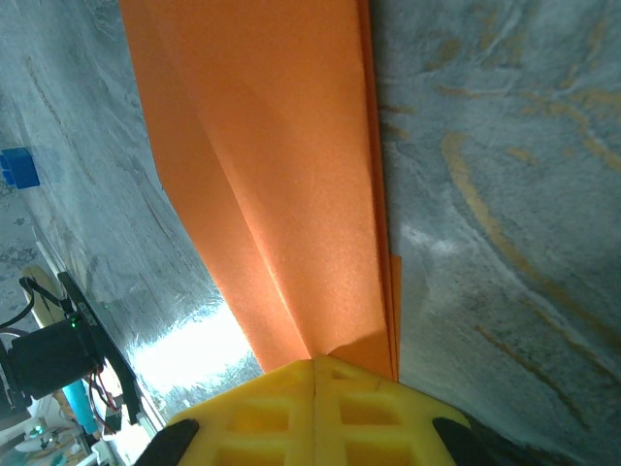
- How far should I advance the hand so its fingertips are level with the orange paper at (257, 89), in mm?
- Close to 13 millimetres.
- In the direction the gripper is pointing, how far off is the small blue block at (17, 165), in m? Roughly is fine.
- Looks like 0.29 metres.
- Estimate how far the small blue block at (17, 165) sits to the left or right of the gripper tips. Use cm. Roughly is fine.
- Estimate: 28 centimetres to the left.
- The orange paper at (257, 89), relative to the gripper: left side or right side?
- Looks like left.
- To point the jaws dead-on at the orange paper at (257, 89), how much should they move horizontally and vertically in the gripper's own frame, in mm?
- Shift 12 millimetres to the left and 65 millimetres up.
